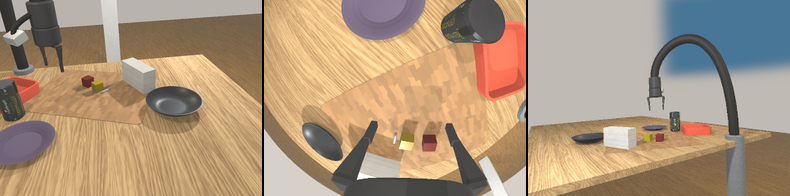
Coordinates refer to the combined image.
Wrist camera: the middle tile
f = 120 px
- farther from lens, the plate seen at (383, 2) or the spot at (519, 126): spot at (519, 126)
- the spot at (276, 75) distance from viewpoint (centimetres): 31.5
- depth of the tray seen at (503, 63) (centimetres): 20.2
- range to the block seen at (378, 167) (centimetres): 33.9
